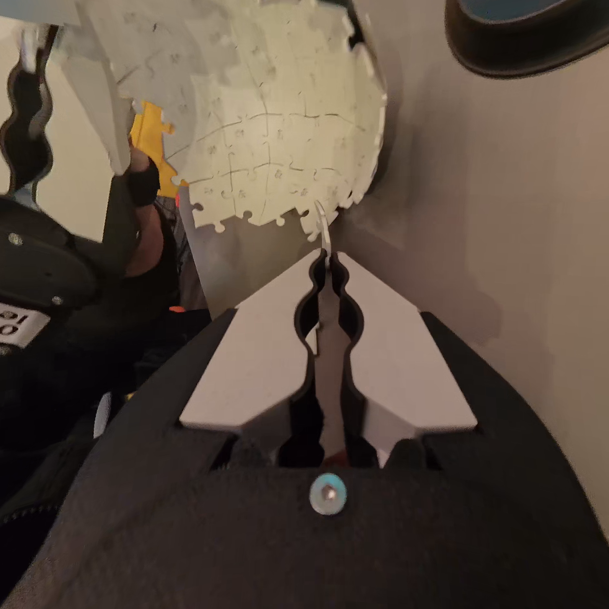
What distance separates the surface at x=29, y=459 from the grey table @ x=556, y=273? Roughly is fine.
39 cm
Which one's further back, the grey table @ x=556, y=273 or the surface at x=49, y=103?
The surface at x=49, y=103
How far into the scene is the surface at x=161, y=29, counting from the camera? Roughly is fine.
14 cm
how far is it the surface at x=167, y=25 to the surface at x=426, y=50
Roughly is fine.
12 cm
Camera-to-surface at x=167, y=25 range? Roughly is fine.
13 cm
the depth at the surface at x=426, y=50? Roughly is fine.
13 cm
